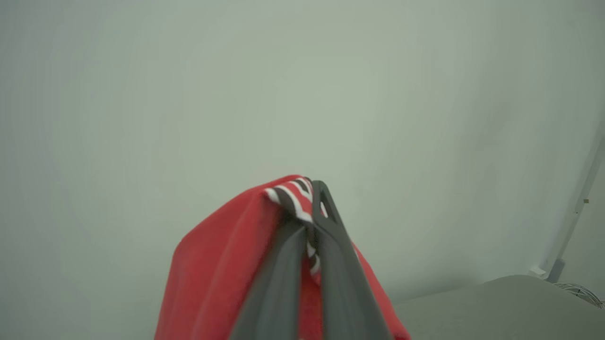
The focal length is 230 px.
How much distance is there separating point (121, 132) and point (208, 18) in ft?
0.703

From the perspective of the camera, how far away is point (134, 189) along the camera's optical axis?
387 millimetres

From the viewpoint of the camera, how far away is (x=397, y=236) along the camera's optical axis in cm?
58.7

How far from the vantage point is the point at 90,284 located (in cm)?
41.7

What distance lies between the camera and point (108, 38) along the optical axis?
298 millimetres

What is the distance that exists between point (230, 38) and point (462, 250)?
790 millimetres

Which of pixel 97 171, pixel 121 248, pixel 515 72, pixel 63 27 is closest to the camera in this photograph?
pixel 63 27

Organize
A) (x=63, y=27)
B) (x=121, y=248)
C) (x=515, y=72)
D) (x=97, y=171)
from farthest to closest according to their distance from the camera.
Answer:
(x=515, y=72) → (x=121, y=248) → (x=97, y=171) → (x=63, y=27)

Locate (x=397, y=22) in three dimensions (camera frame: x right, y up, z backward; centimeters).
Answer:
(14.9, 22.9, -36.2)

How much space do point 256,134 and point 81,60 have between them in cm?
25.4

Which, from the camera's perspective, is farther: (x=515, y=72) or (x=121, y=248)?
(x=515, y=72)

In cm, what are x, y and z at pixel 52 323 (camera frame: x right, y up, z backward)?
(-48.4, -30.1, -41.4)

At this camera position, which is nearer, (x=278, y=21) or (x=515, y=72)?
(x=278, y=21)

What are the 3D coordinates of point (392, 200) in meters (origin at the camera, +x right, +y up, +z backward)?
(0.208, -0.076, -0.539)

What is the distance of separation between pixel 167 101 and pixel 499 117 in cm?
67.0

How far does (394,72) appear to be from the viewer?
0.393 m

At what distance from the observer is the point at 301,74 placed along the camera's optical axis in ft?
1.198

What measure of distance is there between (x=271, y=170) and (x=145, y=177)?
20.9 cm

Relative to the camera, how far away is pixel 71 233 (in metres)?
0.378

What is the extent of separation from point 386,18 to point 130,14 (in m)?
0.362

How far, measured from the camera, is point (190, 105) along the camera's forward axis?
14.07 inches

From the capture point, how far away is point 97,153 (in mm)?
349

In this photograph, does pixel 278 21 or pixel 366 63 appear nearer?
pixel 278 21
